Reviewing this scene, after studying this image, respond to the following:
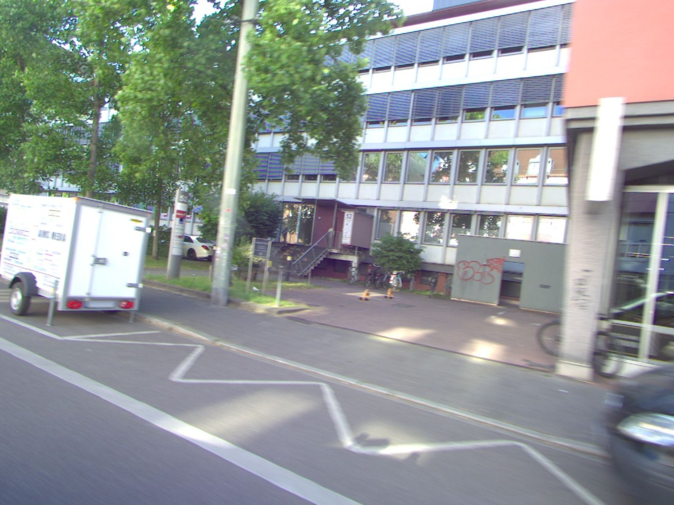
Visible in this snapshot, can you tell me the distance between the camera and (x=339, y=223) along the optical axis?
26.6 meters

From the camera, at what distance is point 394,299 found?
1656 centimetres

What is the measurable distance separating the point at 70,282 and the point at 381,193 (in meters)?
20.4

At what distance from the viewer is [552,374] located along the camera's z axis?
22.6ft

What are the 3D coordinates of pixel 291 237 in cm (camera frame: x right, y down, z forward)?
(-332, -107, 3007)

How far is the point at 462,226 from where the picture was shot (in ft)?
85.4

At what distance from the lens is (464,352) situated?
25.8 ft

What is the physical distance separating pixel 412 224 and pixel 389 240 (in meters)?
8.18

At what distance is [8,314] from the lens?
7.04 metres

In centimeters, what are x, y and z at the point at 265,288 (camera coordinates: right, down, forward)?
(-252, 121, 1456)

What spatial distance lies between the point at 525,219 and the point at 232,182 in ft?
58.4

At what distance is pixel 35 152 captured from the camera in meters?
14.2

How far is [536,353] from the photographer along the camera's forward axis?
8436 mm

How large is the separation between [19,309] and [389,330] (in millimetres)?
6966

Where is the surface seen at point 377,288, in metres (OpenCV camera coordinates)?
(1.99, 1.72, 20.50)

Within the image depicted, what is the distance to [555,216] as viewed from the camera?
68.2 ft

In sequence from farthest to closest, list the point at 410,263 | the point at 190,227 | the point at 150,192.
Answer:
1. the point at 190,227
2. the point at 410,263
3. the point at 150,192

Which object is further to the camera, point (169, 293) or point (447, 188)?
point (447, 188)

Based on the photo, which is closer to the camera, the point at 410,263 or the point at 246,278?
the point at 246,278

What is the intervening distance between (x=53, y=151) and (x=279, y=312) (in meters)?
11.1

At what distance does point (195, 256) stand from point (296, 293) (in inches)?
494

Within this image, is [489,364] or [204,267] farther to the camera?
[204,267]

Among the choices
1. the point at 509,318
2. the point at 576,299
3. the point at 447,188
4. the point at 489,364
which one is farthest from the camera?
the point at 447,188
